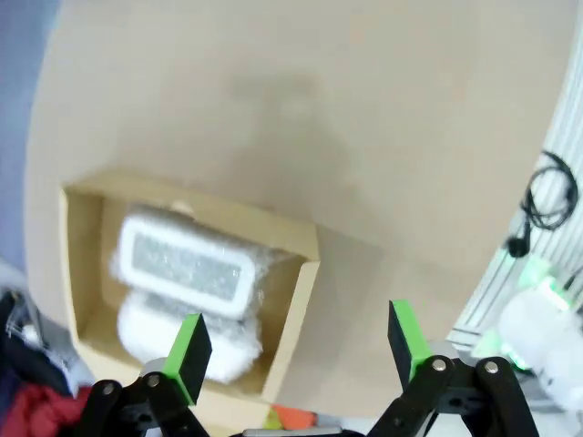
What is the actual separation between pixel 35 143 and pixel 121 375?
0.30m

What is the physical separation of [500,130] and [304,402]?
444mm

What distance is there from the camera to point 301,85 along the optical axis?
297mm

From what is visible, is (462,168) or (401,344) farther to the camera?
(462,168)

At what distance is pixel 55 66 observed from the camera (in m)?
0.28

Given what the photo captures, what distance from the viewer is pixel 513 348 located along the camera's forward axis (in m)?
0.50

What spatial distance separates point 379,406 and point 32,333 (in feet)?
7.15

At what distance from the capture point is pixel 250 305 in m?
0.32

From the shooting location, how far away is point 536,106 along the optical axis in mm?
291

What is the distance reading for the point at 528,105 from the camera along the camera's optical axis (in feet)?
0.96

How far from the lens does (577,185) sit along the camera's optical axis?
451 mm

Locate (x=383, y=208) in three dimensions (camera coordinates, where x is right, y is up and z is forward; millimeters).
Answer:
(93, 16, 339)

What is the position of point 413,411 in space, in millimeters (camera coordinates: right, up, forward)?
(31, -50, 74)

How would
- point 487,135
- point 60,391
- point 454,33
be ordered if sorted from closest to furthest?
point 454,33
point 487,135
point 60,391

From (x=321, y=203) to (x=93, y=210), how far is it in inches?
9.73

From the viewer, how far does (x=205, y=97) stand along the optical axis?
302 millimetres

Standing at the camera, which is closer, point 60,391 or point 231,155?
point 231,155
